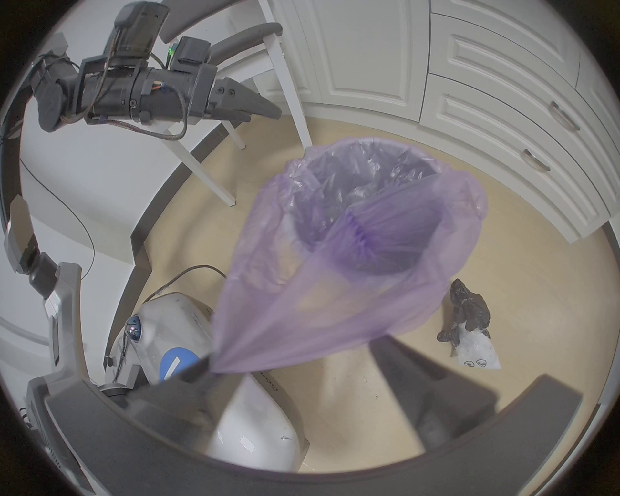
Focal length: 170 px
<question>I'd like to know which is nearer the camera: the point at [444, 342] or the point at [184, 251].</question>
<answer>The point at [444, 342]</answer>
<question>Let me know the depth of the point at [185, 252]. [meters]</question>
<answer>0.595 m</answer>
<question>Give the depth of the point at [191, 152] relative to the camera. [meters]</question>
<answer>0.745 m</answer>
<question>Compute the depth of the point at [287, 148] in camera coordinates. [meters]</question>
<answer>0.640 m</answer>
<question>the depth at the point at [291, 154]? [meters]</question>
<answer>0.617 m</answer>
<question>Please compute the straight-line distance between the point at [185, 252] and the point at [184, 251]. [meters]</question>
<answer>0.007 m</answer>
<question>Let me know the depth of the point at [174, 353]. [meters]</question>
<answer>0.165 m</answer>
